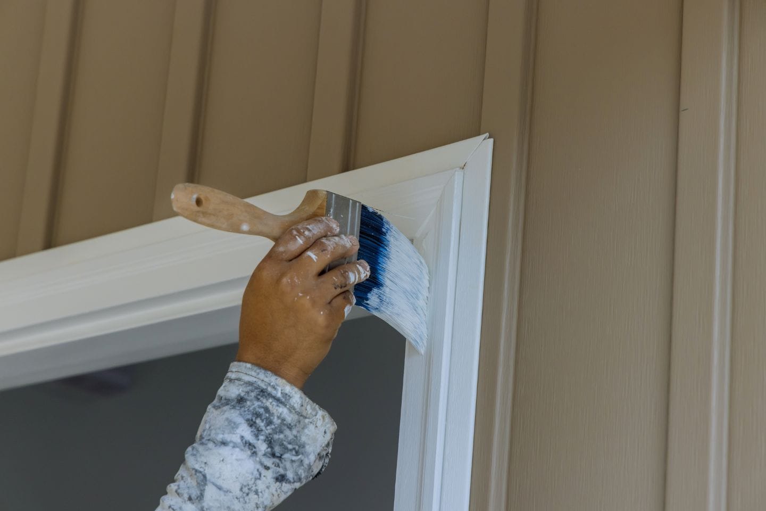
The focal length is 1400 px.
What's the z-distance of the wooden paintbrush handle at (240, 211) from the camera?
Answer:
43.5 in
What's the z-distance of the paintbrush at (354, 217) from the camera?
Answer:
45.8 in
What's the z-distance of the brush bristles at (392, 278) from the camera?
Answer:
47.0 in
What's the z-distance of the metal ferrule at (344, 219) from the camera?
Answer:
45.7 in
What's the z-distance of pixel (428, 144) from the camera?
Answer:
51.2 in
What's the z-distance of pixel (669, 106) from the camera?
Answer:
45.3 in
